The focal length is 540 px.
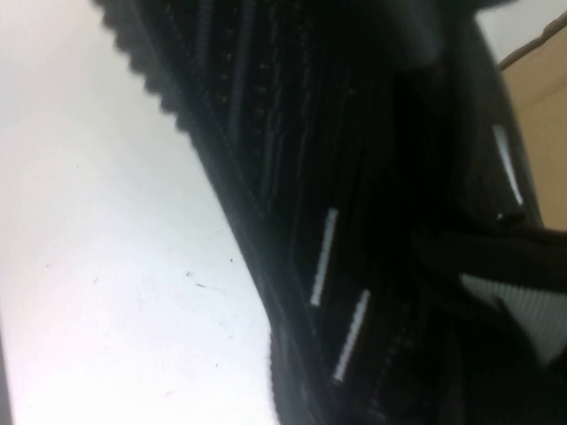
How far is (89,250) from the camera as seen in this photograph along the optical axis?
442 millimetres

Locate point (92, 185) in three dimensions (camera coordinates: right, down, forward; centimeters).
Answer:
(-15.8, -3.2, 45.1)

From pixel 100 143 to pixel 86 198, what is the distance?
4.8 cm

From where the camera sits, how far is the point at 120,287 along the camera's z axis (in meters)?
0.437

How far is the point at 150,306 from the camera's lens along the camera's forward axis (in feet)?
1.426

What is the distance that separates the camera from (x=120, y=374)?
16.68 inches

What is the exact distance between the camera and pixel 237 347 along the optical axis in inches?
16.96

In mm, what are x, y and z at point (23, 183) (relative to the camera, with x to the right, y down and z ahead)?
(-214, -34, 450)

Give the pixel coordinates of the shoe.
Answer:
[292,177]

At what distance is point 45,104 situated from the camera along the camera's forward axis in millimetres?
458

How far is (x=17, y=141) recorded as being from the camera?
45.5 centimetres

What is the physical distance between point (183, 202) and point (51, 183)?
110mm

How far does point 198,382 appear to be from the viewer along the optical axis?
0.424 meters

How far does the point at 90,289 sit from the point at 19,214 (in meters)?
0.087

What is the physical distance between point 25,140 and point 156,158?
0.360 ft
